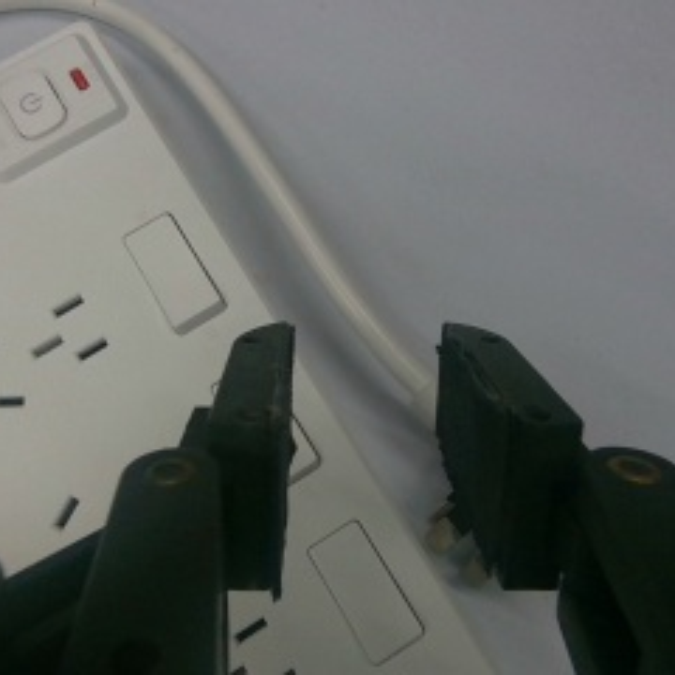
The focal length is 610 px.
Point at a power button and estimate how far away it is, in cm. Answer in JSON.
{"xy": [29, 97], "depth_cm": 15.8}
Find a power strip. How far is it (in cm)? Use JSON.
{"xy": [52, 285], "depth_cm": 15.1}
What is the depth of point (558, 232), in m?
0.181
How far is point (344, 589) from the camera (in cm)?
13.6
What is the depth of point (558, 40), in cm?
19.2
